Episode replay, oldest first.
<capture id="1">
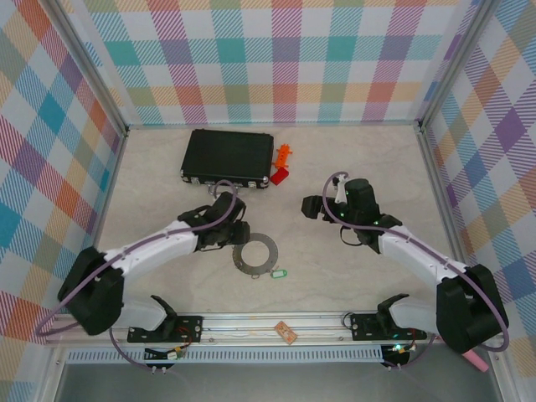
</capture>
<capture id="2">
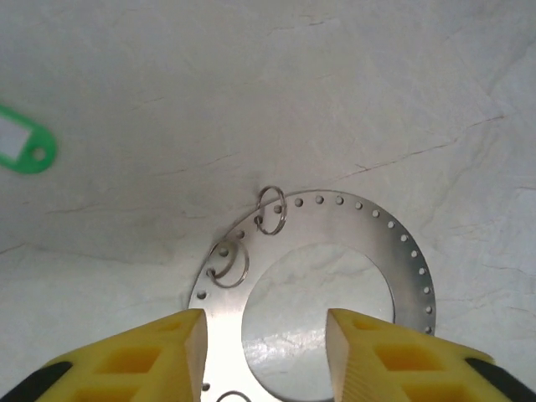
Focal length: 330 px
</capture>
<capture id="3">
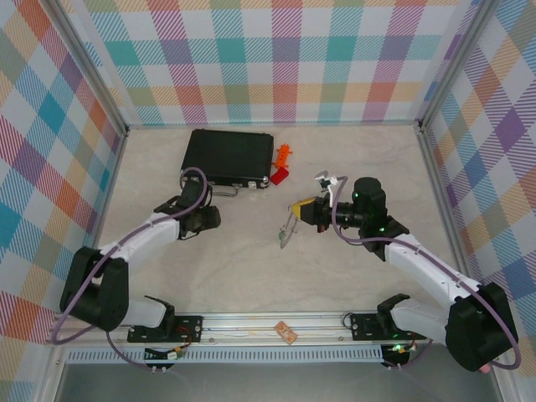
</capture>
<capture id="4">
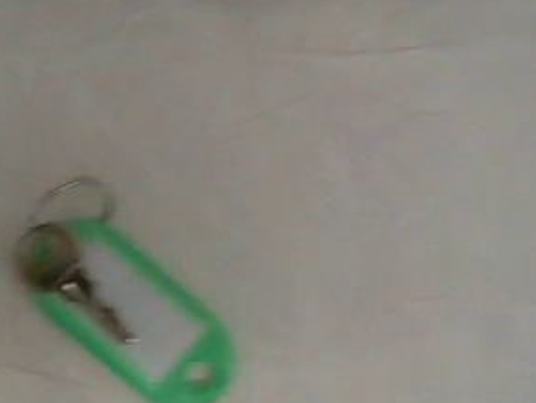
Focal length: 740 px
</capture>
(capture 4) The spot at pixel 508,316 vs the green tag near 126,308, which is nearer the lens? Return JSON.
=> {"result": "green tag near 126,308"}
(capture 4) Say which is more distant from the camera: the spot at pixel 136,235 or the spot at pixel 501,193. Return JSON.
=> {"result": "spot at pixel 501,193"}
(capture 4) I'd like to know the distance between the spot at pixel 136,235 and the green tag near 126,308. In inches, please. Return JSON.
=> {"result_in": 0.6}
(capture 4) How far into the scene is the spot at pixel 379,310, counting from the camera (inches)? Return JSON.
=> {"result_in": 6.6}
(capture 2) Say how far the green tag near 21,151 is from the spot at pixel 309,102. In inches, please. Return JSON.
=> {"result_in": 5.3}
